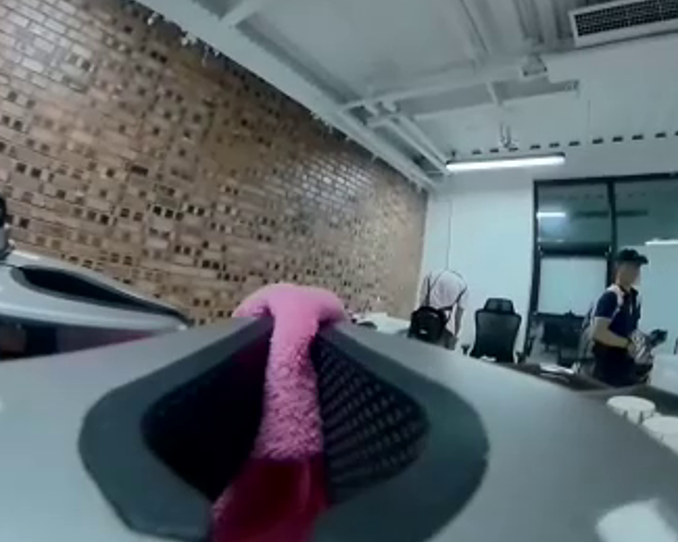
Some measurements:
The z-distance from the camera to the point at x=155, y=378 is 2.6 inches.
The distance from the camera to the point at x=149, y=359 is 2.8 inches.
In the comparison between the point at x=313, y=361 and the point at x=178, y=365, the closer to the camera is the point at x=178, y=365.
